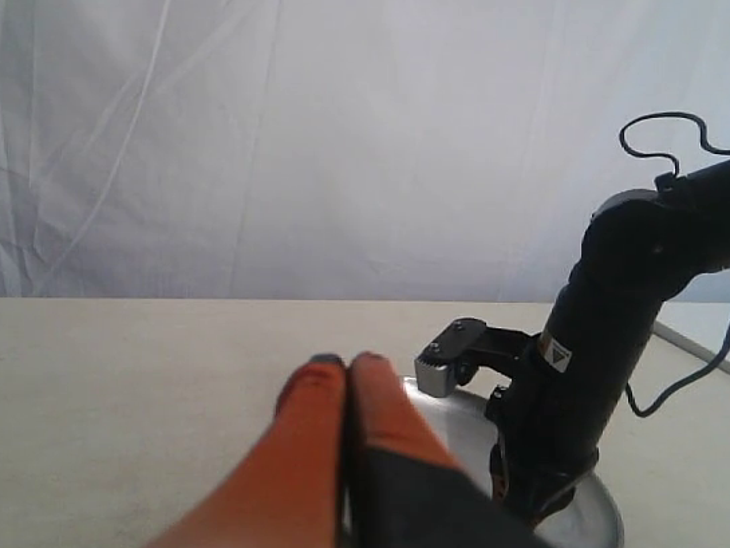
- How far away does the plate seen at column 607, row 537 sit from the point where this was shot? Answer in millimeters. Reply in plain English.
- Looks like 482 millimetres.
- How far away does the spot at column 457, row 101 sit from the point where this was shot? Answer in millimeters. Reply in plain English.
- Looks like 945 millimetres.
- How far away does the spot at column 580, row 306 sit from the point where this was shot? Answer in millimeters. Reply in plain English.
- Looks like 386 millimetres.
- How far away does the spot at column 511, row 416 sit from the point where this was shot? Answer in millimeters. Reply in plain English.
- Looks like 424 millimetres.
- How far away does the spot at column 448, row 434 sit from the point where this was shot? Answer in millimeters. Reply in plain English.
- Looks like 562 millimetres.
